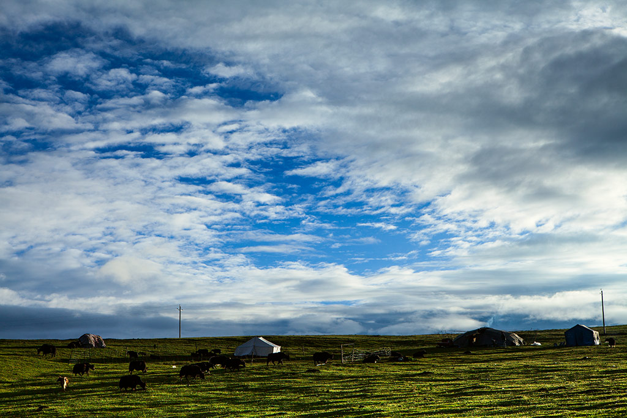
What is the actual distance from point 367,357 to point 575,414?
49371mm

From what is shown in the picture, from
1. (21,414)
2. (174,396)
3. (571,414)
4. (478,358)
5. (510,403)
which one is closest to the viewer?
(571,414)

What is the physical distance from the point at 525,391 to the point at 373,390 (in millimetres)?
9784

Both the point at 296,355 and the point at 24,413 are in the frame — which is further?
the point at 296,355

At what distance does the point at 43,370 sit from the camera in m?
57.4

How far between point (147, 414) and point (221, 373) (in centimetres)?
2786

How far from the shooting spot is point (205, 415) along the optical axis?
26125 mm

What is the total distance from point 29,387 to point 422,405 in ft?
116

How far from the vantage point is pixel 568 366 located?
4712 centimetres

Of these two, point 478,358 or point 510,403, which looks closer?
point 510,403

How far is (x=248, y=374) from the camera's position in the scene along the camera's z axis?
168 feet

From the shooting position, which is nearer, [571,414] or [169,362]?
[571,414]

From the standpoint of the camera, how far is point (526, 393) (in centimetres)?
2750

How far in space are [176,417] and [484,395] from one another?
56.0 ft

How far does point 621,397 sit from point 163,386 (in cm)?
3394

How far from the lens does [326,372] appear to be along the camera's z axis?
164 feet

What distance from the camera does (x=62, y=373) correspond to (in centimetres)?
5394

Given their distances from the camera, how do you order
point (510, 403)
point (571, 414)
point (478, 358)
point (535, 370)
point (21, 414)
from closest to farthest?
1. point (571, 414)
2. point (510, 403)
3. point (21, 414)
4. point (535, 370)
5. point (478, 358)

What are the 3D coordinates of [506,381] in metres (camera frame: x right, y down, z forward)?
(14.03, 12.54, 35.88)

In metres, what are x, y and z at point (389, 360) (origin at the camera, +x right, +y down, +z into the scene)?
(10.42, 20.84, 68.06)

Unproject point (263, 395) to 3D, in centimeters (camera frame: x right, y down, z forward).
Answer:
(-350, 1306, 3466)

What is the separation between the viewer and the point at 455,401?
26.2m

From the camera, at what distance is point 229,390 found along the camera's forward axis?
38.2m
